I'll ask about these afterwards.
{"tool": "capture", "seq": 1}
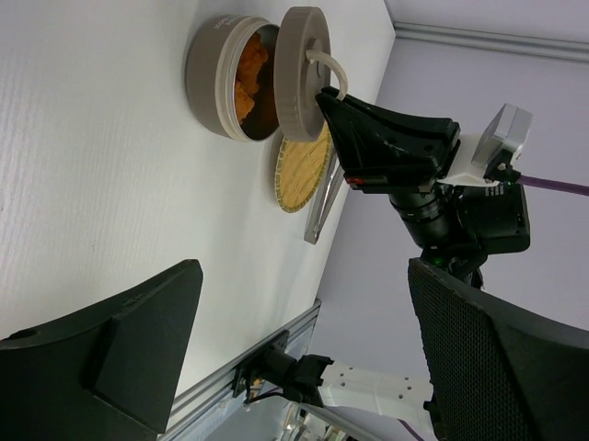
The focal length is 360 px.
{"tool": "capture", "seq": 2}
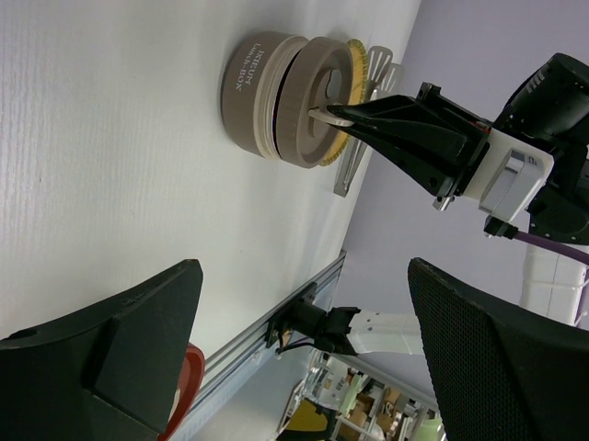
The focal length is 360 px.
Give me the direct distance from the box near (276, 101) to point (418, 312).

About 21.7 centimetres, straight-line.

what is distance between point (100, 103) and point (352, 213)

About 79.8 centimetres.

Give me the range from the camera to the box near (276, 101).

Approximately 29.5 centimetres.

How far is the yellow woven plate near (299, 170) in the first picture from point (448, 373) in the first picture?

The distance is about 49.8 centimetres.

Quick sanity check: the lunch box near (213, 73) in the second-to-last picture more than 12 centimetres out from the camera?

yes

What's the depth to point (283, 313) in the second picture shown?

It's roughly 68.4 centimetres from the lens.

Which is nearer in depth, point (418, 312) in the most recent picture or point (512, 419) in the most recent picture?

Closer: point (512, 419) in the most recent picture

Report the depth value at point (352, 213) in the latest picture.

96.9 centimetres or so.

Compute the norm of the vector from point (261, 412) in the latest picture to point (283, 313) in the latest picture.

About 30.9 centimetres apart.

